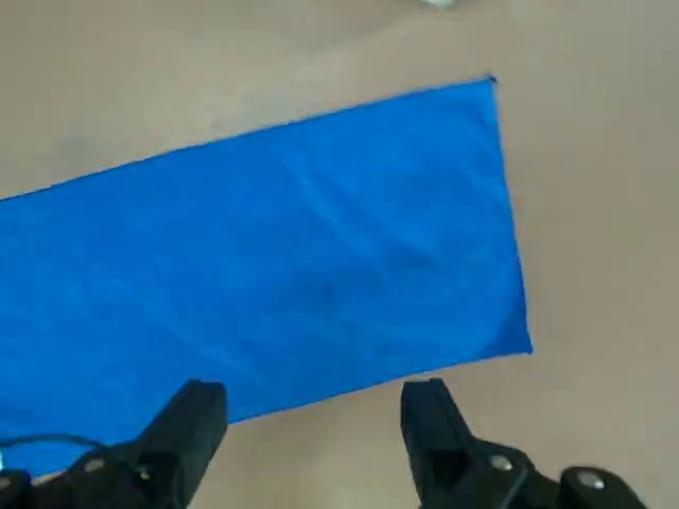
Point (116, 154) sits 44.4 cm from the camera.
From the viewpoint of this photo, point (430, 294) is 50.8 cm away.
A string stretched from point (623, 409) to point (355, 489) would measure 39.3 cm.
